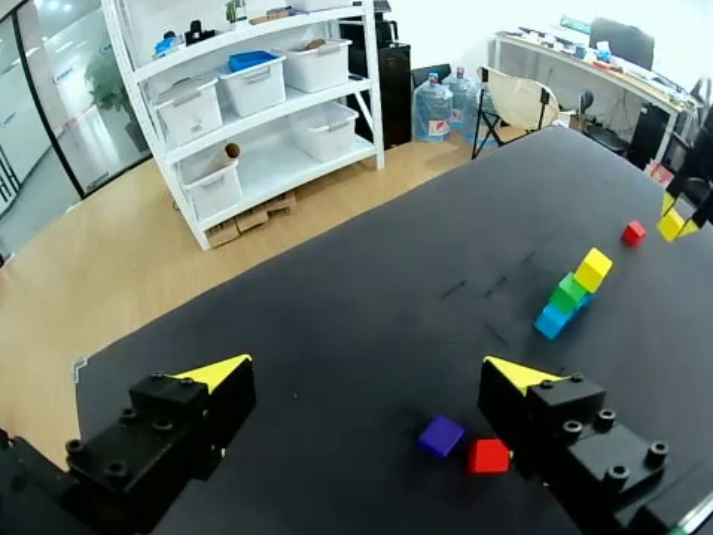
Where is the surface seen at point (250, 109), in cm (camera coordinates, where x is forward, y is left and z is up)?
(121.1, 47.7, 69.3)

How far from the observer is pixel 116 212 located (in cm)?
189.3

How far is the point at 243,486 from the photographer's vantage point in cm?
23.7

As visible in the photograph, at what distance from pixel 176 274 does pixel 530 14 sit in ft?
11.660

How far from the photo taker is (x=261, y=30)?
98.0 centimetres

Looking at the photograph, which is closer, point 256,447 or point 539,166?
point 256,447

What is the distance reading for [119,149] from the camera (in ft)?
7.625

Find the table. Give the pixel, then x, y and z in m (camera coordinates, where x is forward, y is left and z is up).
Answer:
(366, 376), at (0.308, -0.010, -0.112)

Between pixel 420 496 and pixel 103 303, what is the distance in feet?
6.061

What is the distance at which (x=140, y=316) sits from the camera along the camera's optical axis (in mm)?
1271

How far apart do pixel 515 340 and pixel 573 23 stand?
304.9cm

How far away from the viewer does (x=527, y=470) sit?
0.063m

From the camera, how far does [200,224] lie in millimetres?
1427

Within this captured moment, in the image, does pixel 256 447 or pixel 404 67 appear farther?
pixel 404 67

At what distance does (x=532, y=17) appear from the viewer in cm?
189.9

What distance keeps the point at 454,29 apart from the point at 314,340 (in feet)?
8.547

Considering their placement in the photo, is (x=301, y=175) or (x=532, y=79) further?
(x=532, y=79)

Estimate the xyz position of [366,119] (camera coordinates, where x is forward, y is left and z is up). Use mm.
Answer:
(1656, -56, 842)
